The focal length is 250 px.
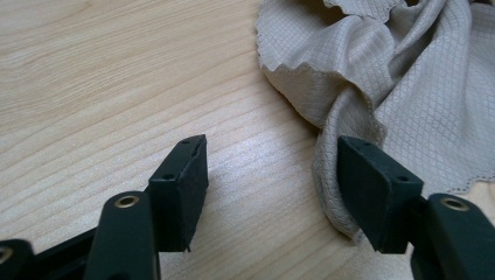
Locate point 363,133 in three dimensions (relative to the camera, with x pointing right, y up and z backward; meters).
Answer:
(0.045, 0.003, -0.099)

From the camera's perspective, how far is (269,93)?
0.135 m

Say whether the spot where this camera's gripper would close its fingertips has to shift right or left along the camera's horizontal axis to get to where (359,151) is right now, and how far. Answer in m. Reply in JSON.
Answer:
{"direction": "right", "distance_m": 0.025}

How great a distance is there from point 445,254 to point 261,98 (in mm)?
99

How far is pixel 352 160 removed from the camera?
82mm

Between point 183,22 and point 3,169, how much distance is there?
124mm

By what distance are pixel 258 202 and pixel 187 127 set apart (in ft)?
0.164

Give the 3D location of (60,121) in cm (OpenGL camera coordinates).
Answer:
(-9.2, 0.9, -12.4)

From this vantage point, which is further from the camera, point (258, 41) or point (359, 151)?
point (258, 41)

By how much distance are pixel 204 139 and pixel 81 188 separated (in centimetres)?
6.1

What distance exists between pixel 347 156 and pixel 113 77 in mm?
127

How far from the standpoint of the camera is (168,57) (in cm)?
14.8

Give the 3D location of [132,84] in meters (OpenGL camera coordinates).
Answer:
(-0.063, 0.030, -0.137)

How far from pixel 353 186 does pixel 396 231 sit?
0.059 feet

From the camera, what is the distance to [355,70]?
101 millimetres

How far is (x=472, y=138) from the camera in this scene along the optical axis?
0.342 feet

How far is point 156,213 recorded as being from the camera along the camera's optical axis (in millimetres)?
68

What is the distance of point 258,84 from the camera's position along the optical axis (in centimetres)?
13.8

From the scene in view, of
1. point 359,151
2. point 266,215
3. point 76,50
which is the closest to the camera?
point 359,151

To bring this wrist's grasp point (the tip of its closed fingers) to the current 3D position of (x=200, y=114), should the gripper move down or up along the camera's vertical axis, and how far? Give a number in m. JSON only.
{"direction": "up", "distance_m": 0.020}

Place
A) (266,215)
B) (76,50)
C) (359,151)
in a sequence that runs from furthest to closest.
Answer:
(76,50) → (266,215) → (359,151)

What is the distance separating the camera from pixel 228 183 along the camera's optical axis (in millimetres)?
109

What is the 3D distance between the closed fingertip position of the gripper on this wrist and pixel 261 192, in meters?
0.017

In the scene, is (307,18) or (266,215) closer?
(266,215)

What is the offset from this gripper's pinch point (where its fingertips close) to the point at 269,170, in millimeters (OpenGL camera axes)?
(0, -6, 2)

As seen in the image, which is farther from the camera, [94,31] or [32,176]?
[94,31]

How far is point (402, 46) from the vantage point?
0.404 ft
